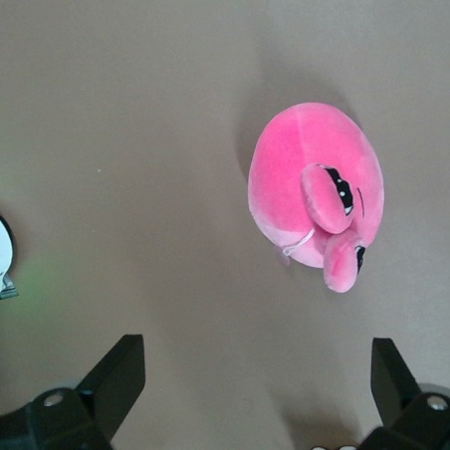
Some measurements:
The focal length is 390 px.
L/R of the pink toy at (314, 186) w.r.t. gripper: right
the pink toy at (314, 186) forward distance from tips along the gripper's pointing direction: 16.8 cm
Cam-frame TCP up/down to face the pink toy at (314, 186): up
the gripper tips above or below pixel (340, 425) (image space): above
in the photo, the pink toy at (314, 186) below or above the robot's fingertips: above
